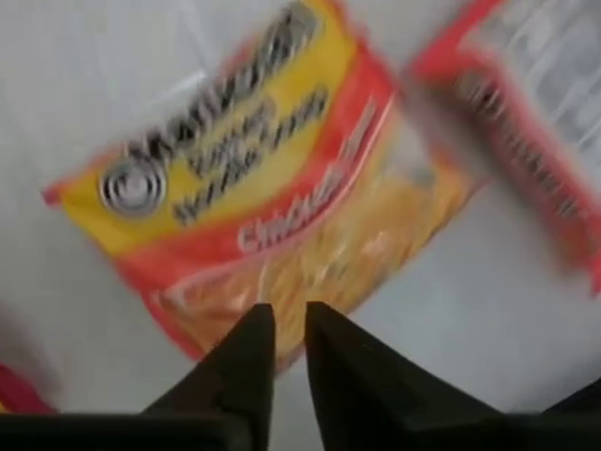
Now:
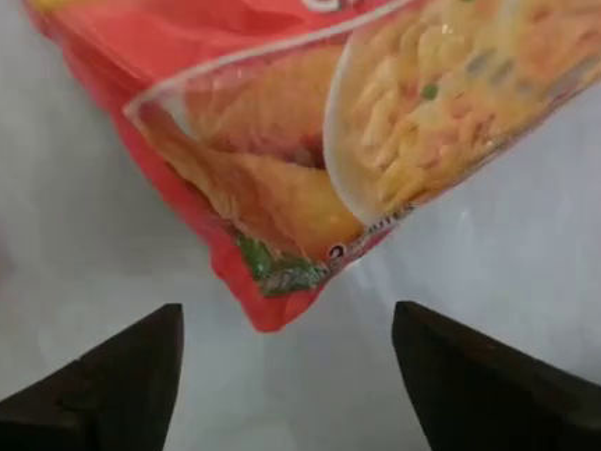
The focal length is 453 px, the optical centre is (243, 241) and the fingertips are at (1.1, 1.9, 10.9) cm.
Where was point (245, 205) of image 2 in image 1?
[216, 342]
